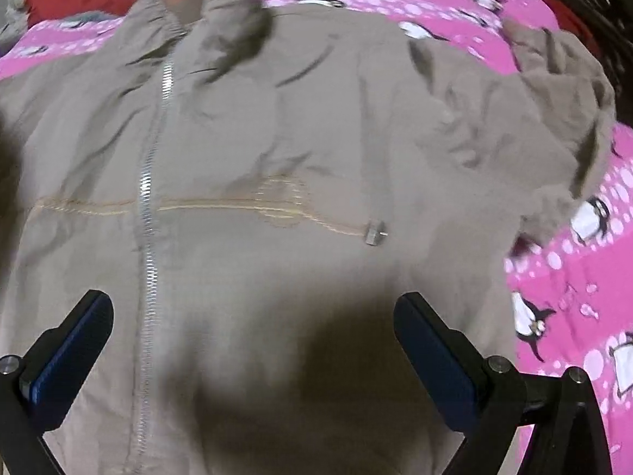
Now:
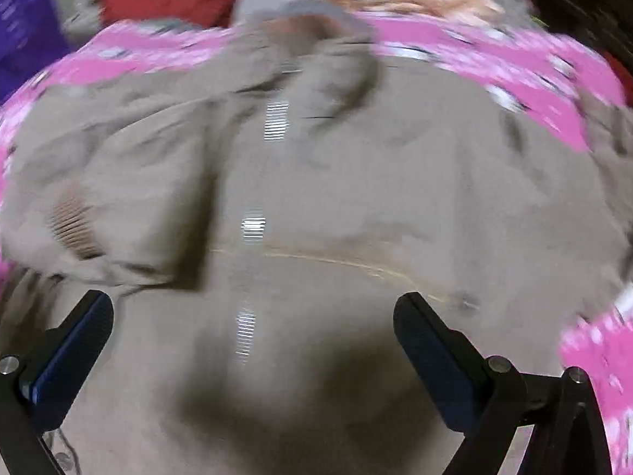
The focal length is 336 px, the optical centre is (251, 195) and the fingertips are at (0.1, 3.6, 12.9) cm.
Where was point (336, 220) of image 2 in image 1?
[228, 166]
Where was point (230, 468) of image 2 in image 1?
[157, 435]
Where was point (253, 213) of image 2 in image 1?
[143, 171]
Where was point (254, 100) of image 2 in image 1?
[149, 68]
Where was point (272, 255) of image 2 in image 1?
[167, 209]
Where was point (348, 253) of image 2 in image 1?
[243, 196]
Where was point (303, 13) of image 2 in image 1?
out of view
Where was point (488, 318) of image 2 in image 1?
[409, 247]
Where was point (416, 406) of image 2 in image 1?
[360, 362]
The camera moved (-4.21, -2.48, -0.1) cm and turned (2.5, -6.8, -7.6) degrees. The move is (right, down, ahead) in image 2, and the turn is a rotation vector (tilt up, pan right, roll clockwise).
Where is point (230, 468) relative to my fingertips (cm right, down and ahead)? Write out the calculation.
Same point in image 1: (157, 435)
Lens distortion: too large to triangulate
Depth: about 14.2 cm
Right of the camera: about -1.2 cm
Down from the camera: about 15.3 cm
Offset = (right, down, depth) - fingertips = (-1.2, 15.3, 14.2) - (0.1, 3.6, 12.9) = (-1.3, 11.7, 1.3) cm
Between the fingers? no
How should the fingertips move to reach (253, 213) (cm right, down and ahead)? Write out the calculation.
Same point in image 1: (143, 171)
Lens distortion: small
Without the rotation = (143, 171) rotated by (-2.5, 6.8, 7.6) degrees = (189, 175)
Parallax in x = 189 - 253 = -64 px
Pixels from centre = 189 - 251 = -62 px
Depth = (focal length * move right - pixels from centre * move ahead) / parallax = (336 * (-4.21) - (-62) * (-0.1)) / (-64) = (-1414.56 - 6.2) / (-64) = -1420.76 / (-64) = 22.2 cm
Right of the camera = (x - centre x) * depth / focal length = (253 - 251) * 22.2 / 336 = 0.1 cm
Down from the camera = (y - centre y) * depth / focal length = (213 - 195) * 22.2 / 336 = 1.2 cm
Offset = (right, down, depth) - fingertips = (0.1, 1.2, 22.2) - (0.1, 3.6, 12.9) = (0.0, -2.4, 9.3) cm
Between the fingers? no
